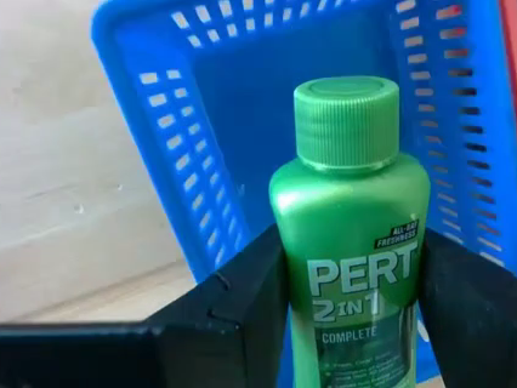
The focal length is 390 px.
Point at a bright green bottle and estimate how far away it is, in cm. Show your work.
Position in the image: (348, 224)
Opposite edges: (279, 232), (424, 232)
Span in pixels = 424 − 279 = 145 px
Physical span ≈ 3.2 cm
Depth = focal length × physical span ÷ span in pixels = 390 × 3.2 ÷ 145 = 8.6 cm
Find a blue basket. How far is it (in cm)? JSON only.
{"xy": [216, 86], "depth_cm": 16.3}
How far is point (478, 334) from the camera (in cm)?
6.9
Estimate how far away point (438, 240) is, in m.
0.094
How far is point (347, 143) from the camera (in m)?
0.079
